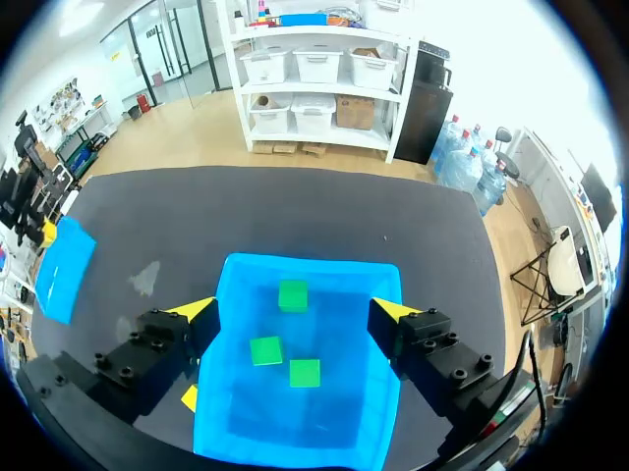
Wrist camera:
Pixel (147,126) lies at roughly 88.5 in from the camera.
Pixel (280,371) lies at roughly 7.4 in from the camera.
Pixel (456,105) lies at roughly 42.3 in from the camera.
Pixel (396,367) lies at roughly 2.8 in from the camera.
Pixel (463,130) lies at roughly 40.3 in from the camera.
Pixel (200,265) lies at roughly 10.6 in from the camera.
